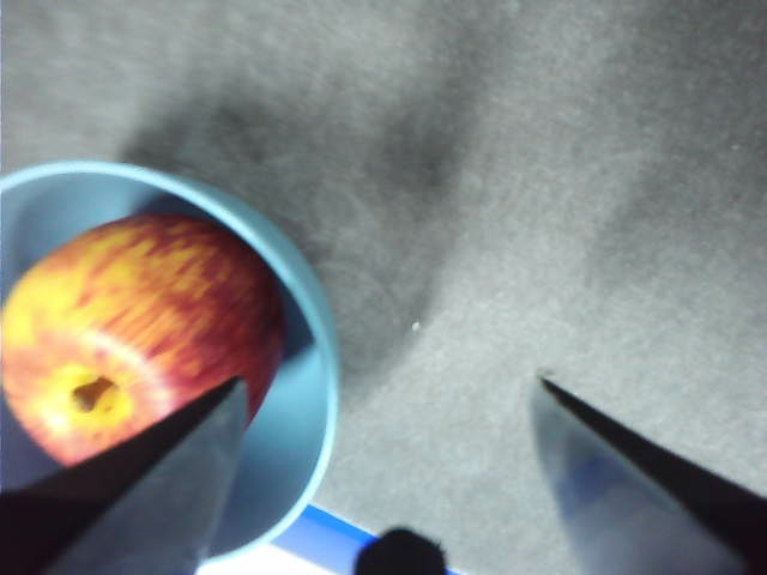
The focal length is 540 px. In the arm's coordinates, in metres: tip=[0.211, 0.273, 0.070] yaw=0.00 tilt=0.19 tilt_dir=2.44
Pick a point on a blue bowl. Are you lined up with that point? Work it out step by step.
Blue bowl: at (56, 200)
Going straight down, the gripper lands at: (416, 316)
Error right in the picture ~ -0.107 m
Error up in the picture ~ 0.041 m
Picture right, in the arm's axes = (cos(yaw), sin(yaw)) = (cos(0.00), sin(0.00)) = (1.000, 0.000)
Picture up, in the arm's axes = (-sin(yaw), cos(yaw)) = (0.000, 1.000)
Move = error right * picture right + error up * picture up = -0.107 * (1.000, 0.000) + 0.041 * (0.000, 1.000) = (-0.107, 0.041) m
Target = tip + move = (0.211, 0.273) + (-0.107, 0.041) = (0.104, 0.314) m
Length of the move = sqrt((-0.107)**2 + 0.041**2) = 0.115 m
Lined up (within 0.02 m)? 0.115 >= 0.02, so no
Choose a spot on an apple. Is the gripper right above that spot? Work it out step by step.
Apple: at (152, 308)
Going straight down, the gripper lands at: (416, 316)
Error right in the picture ~ -0.058 m
Error up in the picture ~ 0.020 m
Picture right, in the arm's axes = (cos(yaw), sin(yaw)) = (cos(0.00), sin(0.00)) = (1.000, 0.000)
Picture up, in the arm's axes = (-sin(yaw), cos(yaw)) = (0.000, 1.000)
Move = error right * picture right + error up * picture up = -0.058 * (1.000, 0.000) + 0.020 * (0.000, 1.000) = (-0.058, 0.020) m
Target = tip + move = (0.211, 0.273) + (-0.058, 0.020) = (0.153, 0.293) m
Length of the move = sqrt((-0.058)**2 + 0.020**2) = 0.061 m
Lined up (within 0.02 m)? 0.061 >= 0.02, so no
